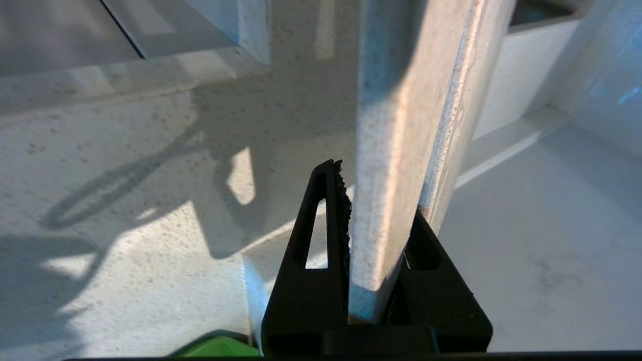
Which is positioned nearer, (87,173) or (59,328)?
(87,173)

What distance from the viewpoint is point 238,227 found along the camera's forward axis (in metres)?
0.261

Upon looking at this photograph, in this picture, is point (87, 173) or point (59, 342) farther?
point (59, 342)

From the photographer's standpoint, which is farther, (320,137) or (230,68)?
(320,137)

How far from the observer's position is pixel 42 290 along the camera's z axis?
0.653 ft

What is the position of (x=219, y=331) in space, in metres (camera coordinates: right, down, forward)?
(-0.108, 0.161, 0.347)

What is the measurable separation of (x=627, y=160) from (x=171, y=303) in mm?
678

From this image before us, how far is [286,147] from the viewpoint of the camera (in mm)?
234

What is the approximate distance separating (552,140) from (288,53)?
0.541m

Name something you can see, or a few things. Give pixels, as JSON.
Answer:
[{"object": "cutting board", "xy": [401, 125]}]

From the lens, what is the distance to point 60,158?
0.518 feet

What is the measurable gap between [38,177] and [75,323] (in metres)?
0.132

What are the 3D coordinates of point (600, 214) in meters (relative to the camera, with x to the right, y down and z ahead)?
(0.391, 0.046, 0.445)

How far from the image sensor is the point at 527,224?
45.0cm

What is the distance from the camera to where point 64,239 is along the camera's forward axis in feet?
0.608

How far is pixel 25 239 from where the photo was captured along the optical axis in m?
0.173

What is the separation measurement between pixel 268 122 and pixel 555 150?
0.517 m

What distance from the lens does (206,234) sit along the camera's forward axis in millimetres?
246
